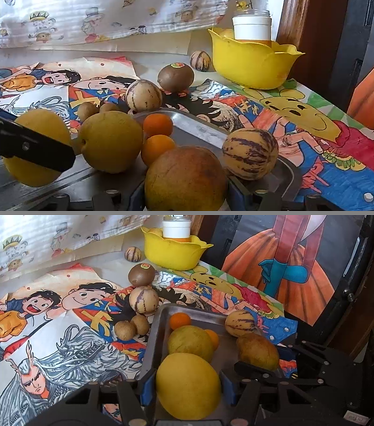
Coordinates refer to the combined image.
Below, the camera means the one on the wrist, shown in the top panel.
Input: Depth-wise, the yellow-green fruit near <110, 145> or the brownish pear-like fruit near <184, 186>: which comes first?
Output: the brownish pear-like fruit
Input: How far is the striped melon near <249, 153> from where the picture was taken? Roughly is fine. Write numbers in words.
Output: nineteen centimetres
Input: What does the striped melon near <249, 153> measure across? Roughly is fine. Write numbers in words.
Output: five centimetres
